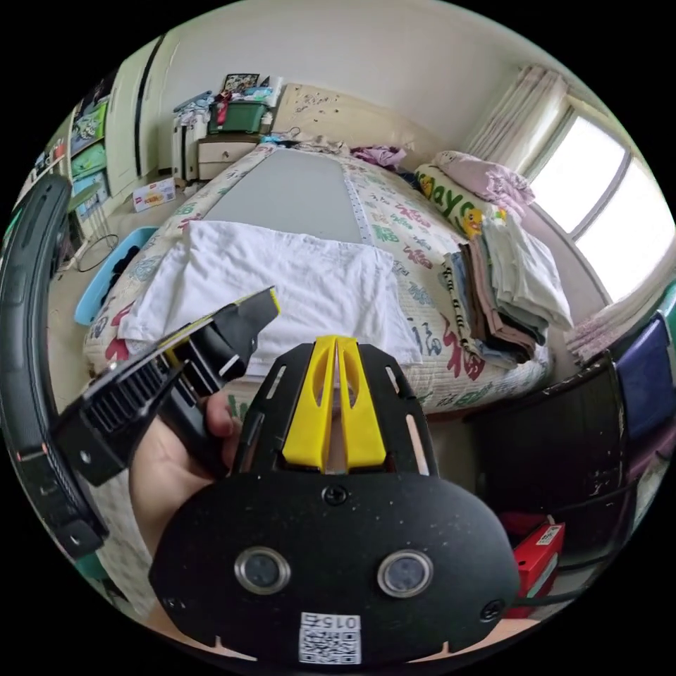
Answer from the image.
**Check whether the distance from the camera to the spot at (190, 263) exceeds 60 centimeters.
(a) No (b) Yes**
(a)

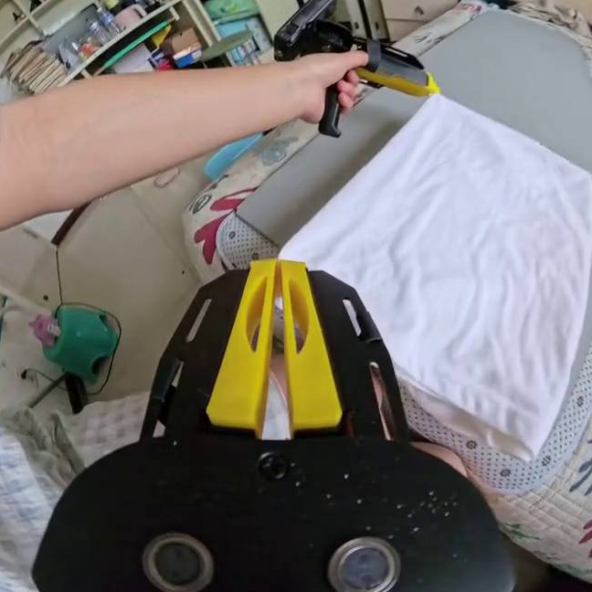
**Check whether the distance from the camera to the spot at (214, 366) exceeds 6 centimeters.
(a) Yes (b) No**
(a)

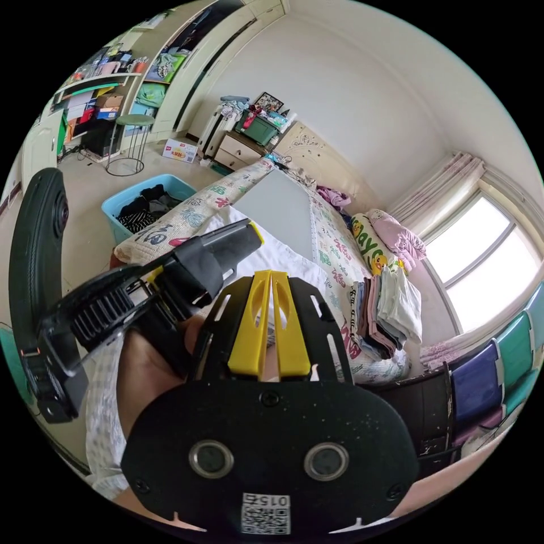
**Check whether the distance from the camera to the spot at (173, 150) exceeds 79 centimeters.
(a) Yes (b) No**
(a)

